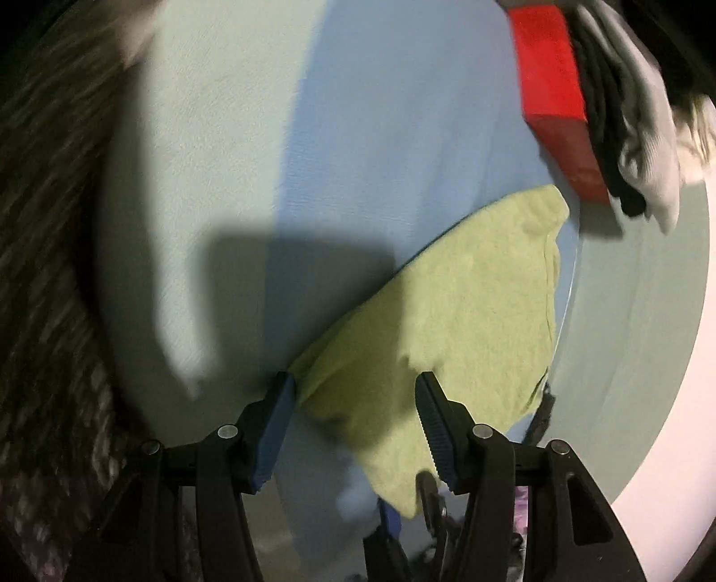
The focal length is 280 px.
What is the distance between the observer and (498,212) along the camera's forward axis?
6.82 inches

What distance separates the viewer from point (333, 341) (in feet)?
0.39

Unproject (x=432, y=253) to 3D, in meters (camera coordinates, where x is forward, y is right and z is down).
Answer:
(0.145, 0.041, -0.025)

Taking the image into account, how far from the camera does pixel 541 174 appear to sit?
241 mm

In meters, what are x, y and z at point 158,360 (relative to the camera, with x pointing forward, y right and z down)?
(0.080, -0.073, 0.022)

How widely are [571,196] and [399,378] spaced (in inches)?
18.44

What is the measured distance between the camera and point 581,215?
16.69 inches

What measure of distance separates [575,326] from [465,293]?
1.717ft

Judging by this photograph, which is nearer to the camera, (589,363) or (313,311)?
(313,311)

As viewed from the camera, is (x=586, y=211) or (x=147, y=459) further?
(x=586, y=211)

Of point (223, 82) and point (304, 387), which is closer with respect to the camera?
point (223, 82)

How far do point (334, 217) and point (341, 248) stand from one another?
1.4cm

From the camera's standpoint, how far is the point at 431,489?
21.9 centimetres

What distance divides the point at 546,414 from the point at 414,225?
0.65 m

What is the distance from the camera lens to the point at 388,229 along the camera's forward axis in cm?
12.8

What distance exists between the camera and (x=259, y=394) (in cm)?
11.0

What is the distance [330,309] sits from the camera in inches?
4.77
